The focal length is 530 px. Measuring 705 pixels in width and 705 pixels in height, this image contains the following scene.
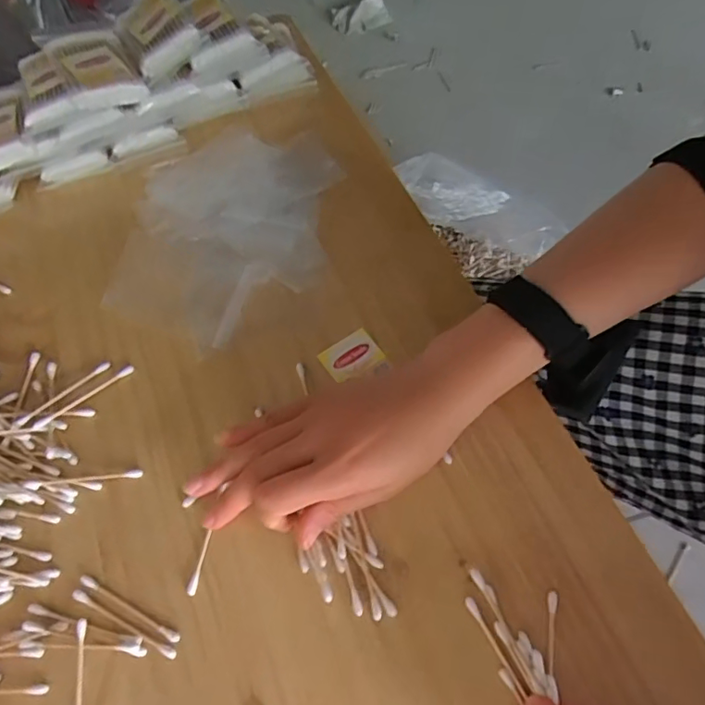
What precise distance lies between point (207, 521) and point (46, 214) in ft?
1.034

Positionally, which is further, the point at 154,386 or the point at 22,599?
the point at 154,386

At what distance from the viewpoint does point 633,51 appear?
4.572 feet

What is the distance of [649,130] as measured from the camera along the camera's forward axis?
1.444m

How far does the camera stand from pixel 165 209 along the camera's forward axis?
1.391ft

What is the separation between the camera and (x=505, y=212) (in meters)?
0.978

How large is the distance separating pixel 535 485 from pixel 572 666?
0.319ft

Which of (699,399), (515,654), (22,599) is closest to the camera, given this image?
(515,654)

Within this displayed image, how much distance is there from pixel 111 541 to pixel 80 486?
4.3cm

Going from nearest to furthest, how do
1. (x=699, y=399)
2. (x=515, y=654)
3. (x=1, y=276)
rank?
1. (x=515, y=654)
2. (x=699, y=399)
3. (x=1, y=276)

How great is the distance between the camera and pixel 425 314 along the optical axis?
1.280 ft

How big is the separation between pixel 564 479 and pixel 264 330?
0.224 metres

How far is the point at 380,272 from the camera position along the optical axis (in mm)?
403

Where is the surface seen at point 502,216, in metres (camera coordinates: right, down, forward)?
(0.278, -0.251, 0.986)

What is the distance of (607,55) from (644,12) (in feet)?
0.607

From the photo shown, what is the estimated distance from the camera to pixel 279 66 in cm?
48.5

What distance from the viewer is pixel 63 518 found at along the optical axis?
0.333m

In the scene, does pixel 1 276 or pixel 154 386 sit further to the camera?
pixel 1 276

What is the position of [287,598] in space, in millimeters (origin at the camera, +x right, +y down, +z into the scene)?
(-37, 141, 306)

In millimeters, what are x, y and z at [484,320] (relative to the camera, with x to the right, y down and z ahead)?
(78, -19, 316)

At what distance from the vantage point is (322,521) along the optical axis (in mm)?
305

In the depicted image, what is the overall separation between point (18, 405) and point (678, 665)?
43.7 cm

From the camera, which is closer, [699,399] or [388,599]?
[388,599]
